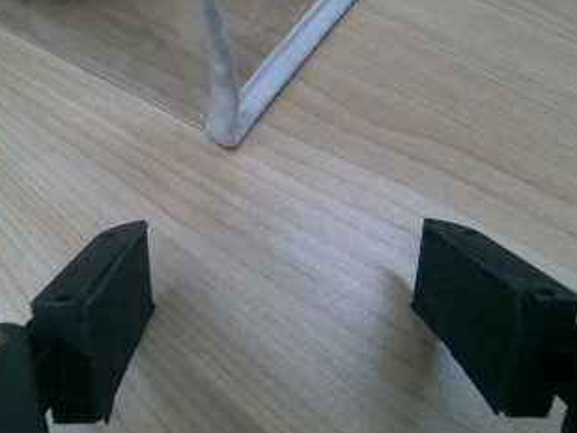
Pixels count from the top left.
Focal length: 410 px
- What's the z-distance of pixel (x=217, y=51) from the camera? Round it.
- 5in
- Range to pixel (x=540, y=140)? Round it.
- 6in
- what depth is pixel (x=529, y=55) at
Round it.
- 6in
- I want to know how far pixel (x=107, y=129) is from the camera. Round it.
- 5in
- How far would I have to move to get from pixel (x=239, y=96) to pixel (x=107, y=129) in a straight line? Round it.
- 2in
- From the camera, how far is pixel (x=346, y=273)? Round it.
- 4in
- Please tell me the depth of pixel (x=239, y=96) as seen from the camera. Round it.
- 5in
